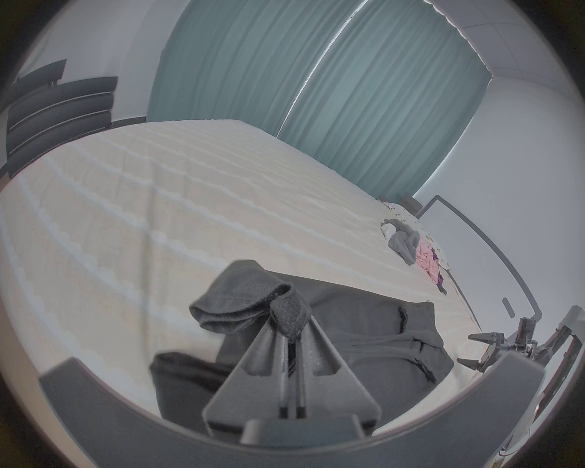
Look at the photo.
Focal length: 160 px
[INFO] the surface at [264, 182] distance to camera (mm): 403
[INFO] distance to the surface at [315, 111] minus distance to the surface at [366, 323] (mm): 1014
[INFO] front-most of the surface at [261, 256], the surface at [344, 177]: surface at [261, 256]
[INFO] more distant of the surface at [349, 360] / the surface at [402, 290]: surface at [402, 290]
